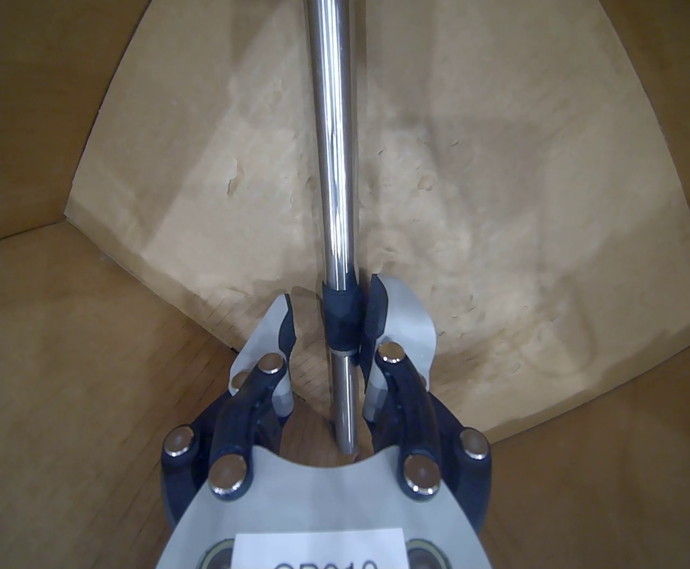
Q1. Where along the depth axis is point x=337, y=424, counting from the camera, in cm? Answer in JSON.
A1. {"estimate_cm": 15.9}

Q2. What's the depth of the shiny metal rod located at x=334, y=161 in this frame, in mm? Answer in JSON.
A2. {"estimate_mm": 87}

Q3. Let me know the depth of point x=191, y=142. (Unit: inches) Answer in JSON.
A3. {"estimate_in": 4.2}

